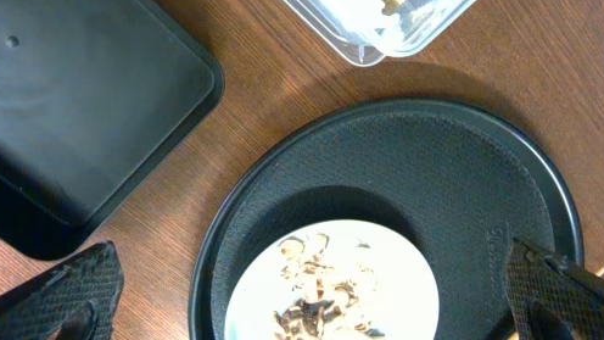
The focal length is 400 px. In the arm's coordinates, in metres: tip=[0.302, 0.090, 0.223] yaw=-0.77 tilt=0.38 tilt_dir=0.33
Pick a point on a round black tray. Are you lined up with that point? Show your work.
Round black tray: pixel (421, 167)
Spot straight below the gripper: (265, 129)
Offset right in the picture ≈ 0.136 m
Offset up in the picture ≈ -0.035 m
Picture right, in the arm's axes = (cos(yaw), sin(yaw)) = (cos(-0.77), sin(-0.77)) = (0.718, -0.696)
Picture up, in the arm's axes = (-sin(yaw), cos(yaw)) = (0.696, 0.718)
Move = offset right × picture right + offset up × picture up = 0.136 × (0.718, -0.696) + (-0.035) × (0.696, 0.718) = (0.073, -0.120) m
Goal = tip + move = (0.302, 0.090) + (0.073, -0.120) = (0.375, -0.030) m
Length of the move = √(0.073² + (-0.120)²) = 0.140 m
Lined up (within 0.02 m)? 0.140 ≥ 0.02, so no
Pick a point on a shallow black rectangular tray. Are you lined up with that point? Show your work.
Shallow black rectangular tray: pixel (76, 84)
Spot straight below the gripper: (265, 129)
Offset right in the picture ≈ -0.140 m
Offset up in the picture ≈ 0.035 m
Picture right, in the arm's axes = (cos(yaw), sin(yaw)) = (cos(-0.77), sin(-0.77)) = (0.718, -0.696)
Picture up, in the arm's axes = (-sin(yaw), cos(yaw)) = (0.696, 0.718)
Move = offset right × picture right + offset up × picture up = -0.140 × (0.718, -0.696) + 0.035 × (0.696, 0.718) = (-0.076, 0.123) m
Goal = tip + move = (0.302, 0.090) + (-0.076, 0.123) = (0.226, 0.213) m
Length of the move = √((-0.076)² + 0.123²) = 0.145 m
Lined up (within 0.02 m)? 0.145 ≥ 0.02, so no
